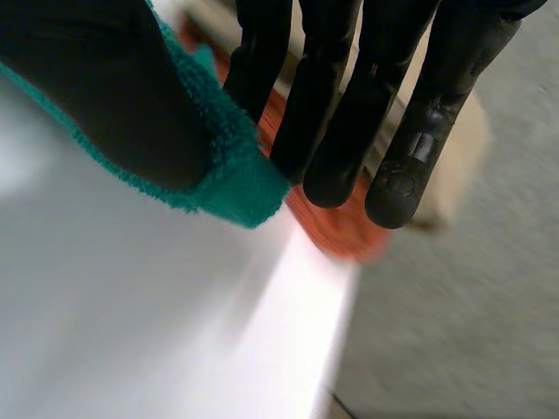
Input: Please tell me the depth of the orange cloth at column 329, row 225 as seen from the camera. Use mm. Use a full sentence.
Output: Seen from the camera, the orange cloth at column 329, row 225 lies at a depth of 262 mm.
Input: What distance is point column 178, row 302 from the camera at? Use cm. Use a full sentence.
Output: The camera is separated from point column 178, row 302 by 18.2 cm.
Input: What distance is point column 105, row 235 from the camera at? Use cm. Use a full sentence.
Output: Looking through the camera, point column 105, row 235 is about 16.8 cm away.
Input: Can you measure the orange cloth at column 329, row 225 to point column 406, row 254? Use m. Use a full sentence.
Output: The distance from the orange cloth at column 329, row 225 to point column 406, row 254 is 0.608 m.
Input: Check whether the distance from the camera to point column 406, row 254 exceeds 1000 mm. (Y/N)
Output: N
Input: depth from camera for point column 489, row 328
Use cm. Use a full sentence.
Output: The distance between the lens and point column 489, row 328 is 85.2 cm.
